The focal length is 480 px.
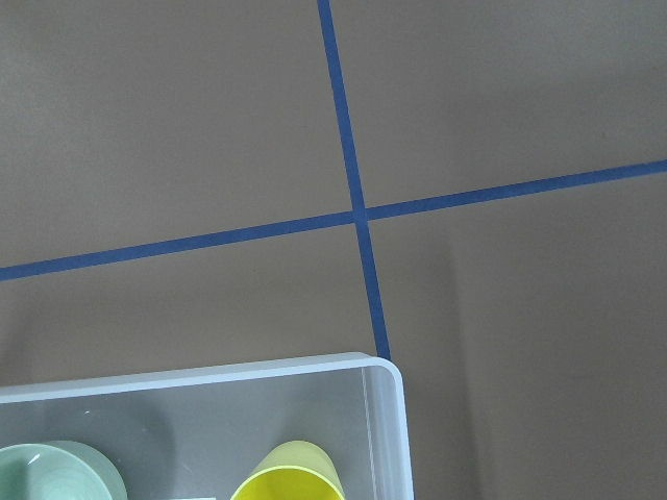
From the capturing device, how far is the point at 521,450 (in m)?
0.37

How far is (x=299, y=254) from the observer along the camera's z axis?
38.1 centimetres

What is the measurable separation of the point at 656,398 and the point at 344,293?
10.07 inches

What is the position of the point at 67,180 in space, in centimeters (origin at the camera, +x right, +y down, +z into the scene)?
(-21.1, -5.7, 38.4)

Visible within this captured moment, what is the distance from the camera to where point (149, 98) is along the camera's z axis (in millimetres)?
389

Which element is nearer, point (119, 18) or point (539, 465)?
point (539, 465)

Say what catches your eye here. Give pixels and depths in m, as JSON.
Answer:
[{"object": "cup", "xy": [287, 481], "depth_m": 0.357}, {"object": "bowl", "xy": [51, 475], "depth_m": 0.366}]

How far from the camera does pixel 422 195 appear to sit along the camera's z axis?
385 mm

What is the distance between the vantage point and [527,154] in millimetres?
388

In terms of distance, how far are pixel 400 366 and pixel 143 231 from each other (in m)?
0.23

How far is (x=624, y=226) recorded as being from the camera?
1.261 ft

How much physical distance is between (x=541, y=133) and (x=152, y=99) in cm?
31.4

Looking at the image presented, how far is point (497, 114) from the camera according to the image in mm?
390

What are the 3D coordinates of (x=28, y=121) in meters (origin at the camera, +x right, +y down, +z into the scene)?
(-0.245, -0.105, 0.387)

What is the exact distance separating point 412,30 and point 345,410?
0.31 meters

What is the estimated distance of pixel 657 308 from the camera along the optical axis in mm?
380

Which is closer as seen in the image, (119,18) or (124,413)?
(124,413)
